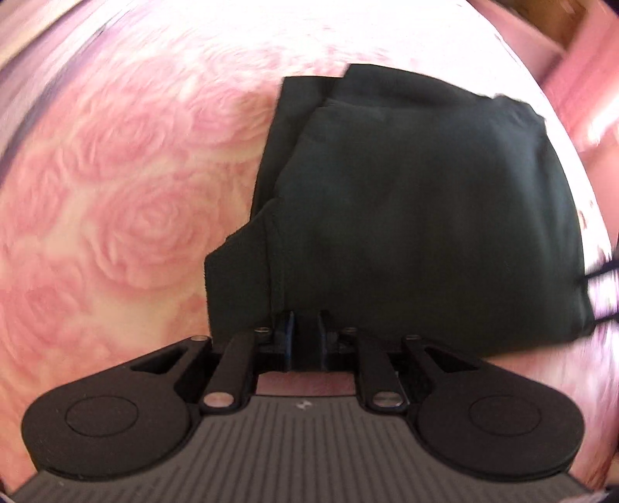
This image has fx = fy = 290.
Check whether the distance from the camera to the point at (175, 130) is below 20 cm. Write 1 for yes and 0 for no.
0
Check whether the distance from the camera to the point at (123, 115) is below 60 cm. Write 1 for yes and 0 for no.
1
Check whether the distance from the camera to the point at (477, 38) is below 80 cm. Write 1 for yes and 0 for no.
1
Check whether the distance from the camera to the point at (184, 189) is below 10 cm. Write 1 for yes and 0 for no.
0
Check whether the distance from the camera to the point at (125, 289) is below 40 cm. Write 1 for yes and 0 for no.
1
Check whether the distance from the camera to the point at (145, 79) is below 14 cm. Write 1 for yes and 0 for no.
0
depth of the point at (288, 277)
16.3 cm
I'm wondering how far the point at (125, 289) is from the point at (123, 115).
20.8 cm
